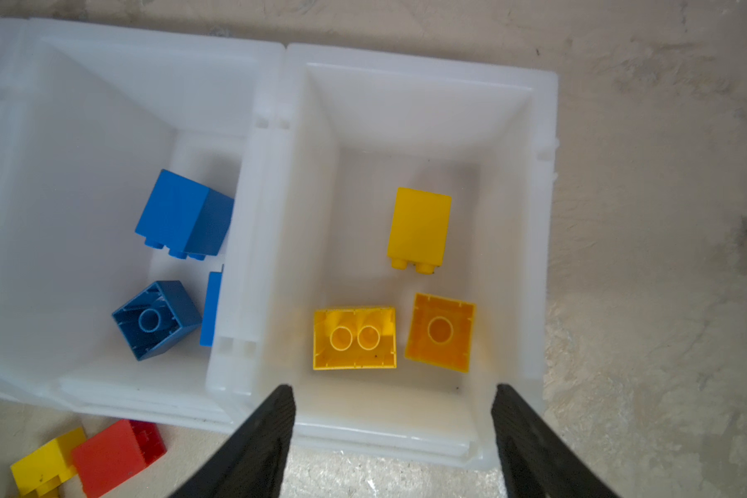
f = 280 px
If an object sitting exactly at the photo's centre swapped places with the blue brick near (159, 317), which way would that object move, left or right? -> left
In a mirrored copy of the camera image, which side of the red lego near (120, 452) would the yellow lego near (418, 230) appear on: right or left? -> left
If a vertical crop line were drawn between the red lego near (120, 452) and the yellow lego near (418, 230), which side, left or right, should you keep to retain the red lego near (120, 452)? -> left
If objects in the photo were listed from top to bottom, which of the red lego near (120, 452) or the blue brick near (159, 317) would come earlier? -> the blue brick
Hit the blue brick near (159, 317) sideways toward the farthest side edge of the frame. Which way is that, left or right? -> right
